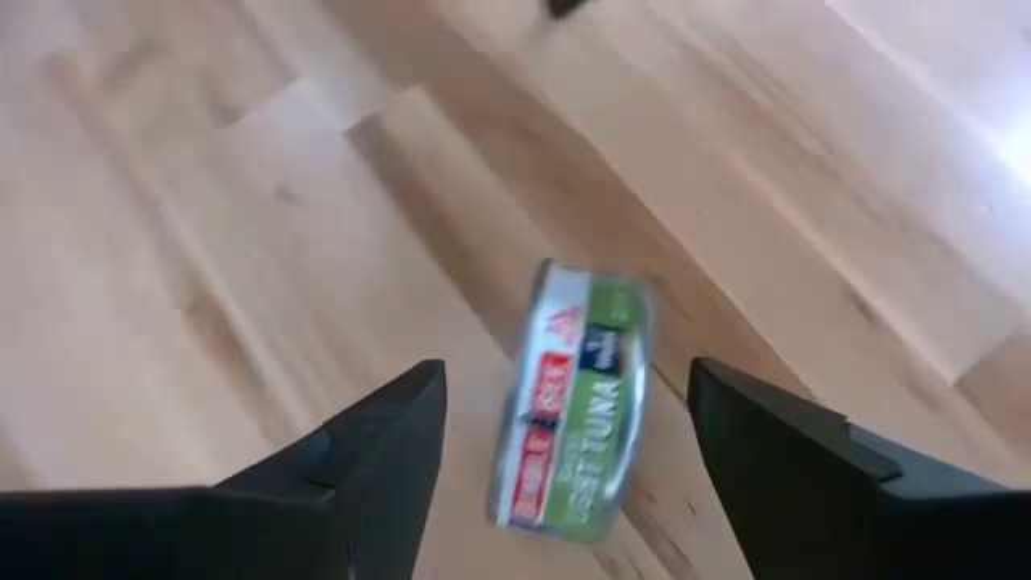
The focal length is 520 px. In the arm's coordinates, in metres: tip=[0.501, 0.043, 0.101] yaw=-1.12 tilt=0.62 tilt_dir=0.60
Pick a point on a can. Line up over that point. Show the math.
Can: pixel (585, 472)
Spot straight below the gripper: (576, 388)
Error right in the image ≈ 0.002 m
Error up in the image ≈ -0.020 m
Image right, in the arm's axes = (cos(yaw), sin(yaw)) = (cos(-1.12), sin(-1.12)) = (0.436, -0.900)
Image up, in the arm's axes = (-sin(yaw), cos(yaw)) = (0.900, 0.436)
Move = error right × image right + error up × image up = 0.002 × (0.436, -0.900) + (-0.020) × (0.900, 0.436) = (-0.017, -0.011) m
Target = tip + move = (0.501, 0.043) + (-0.017, -0.011) = (0.484, 0.032) m
Length of the move = √((-0.017)² + (-0.011)²) = 0.02025 m
Lined up before the move (within 0.02 m)? 0.02025 ≥ 0.02, so no
